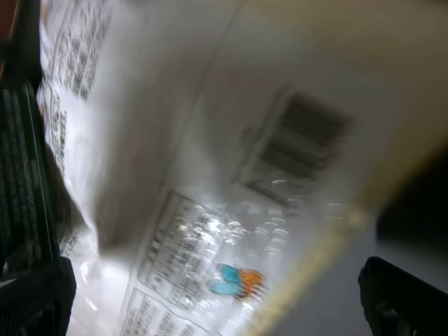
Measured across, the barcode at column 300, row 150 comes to 1.5 cm.
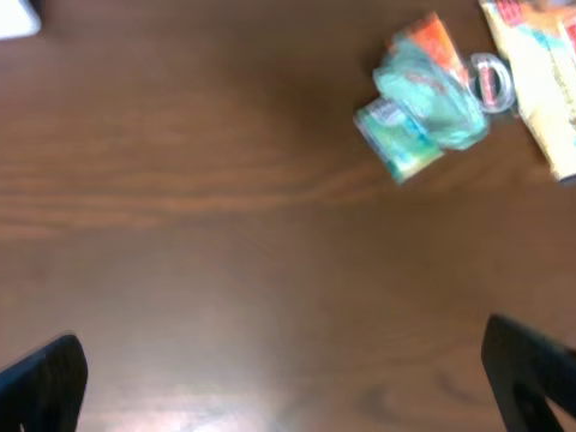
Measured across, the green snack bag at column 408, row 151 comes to 4.6 cm.
